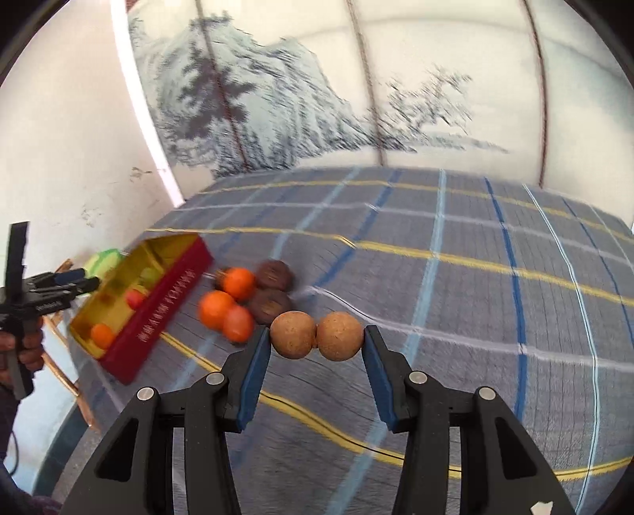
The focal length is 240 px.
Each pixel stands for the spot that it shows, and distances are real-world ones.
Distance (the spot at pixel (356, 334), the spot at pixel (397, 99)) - 66.8 cm
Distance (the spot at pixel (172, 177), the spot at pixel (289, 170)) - 75.7 cm
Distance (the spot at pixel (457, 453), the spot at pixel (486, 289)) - 16.7 cm
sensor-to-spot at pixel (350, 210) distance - 39.3 cm
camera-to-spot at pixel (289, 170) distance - 67.0 cm
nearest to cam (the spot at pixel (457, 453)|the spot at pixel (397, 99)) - the spot at pixel (457, 453)
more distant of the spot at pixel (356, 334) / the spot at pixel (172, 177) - the spot at pixel (172, 177)
